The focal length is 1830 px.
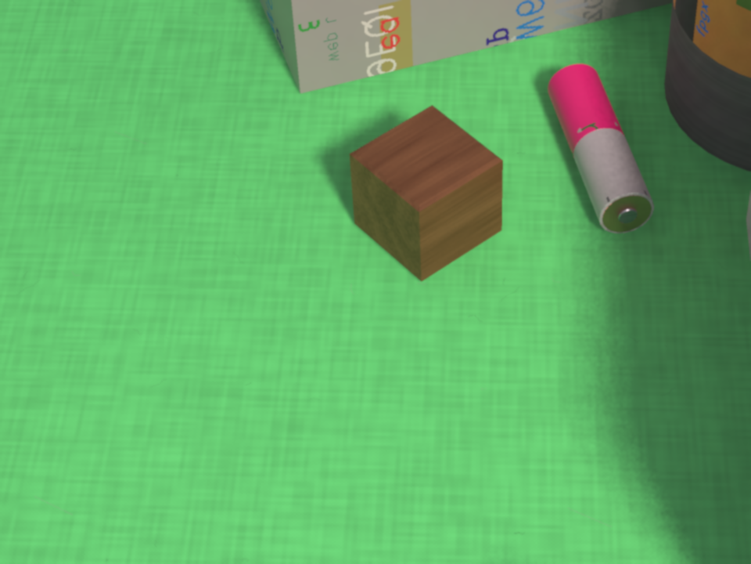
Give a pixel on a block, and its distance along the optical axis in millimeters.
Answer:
(427, 192), 565 millimeters

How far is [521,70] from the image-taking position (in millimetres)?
653

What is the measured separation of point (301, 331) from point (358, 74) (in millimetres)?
119

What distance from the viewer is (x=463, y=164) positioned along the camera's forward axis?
57.3 cm

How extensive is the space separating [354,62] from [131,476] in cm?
18.4

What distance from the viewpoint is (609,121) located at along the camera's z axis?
1.994ft

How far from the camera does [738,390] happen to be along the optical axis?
21.71 inches

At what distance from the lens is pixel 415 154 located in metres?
0.576

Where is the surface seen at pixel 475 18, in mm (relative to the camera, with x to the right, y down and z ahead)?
(35, -94, 649)

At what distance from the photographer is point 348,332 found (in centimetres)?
57.3

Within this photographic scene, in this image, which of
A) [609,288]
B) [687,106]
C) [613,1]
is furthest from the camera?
[613,1]

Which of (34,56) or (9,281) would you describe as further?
(34,56)

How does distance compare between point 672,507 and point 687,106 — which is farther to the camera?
point 687,106

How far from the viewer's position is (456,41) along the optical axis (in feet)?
2.144

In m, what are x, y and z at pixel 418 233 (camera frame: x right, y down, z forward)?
(0.013, -0.015, 0.569)

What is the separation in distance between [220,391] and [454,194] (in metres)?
0.095

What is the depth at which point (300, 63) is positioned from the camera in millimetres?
638

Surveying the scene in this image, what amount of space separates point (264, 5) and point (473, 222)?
144 millimetres
